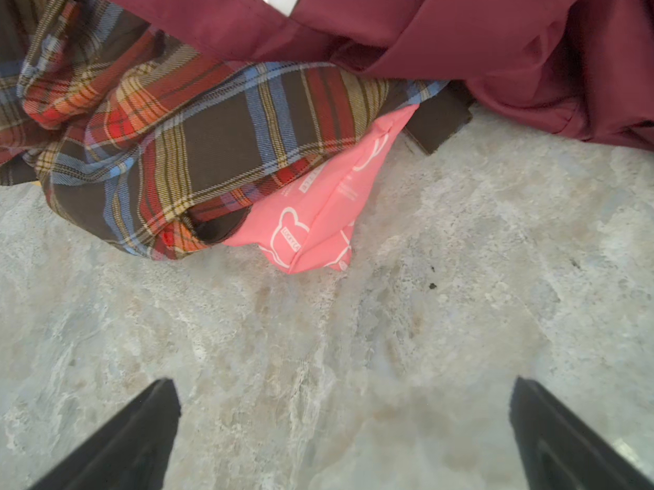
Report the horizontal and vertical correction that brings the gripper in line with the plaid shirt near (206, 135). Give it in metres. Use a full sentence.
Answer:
Depth aside, aligning with the plaid shirt near (206, 135) needs a move of 0.071 metres left and 0.031 metres up.
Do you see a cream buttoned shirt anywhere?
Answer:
Nope
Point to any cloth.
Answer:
(319, 216)
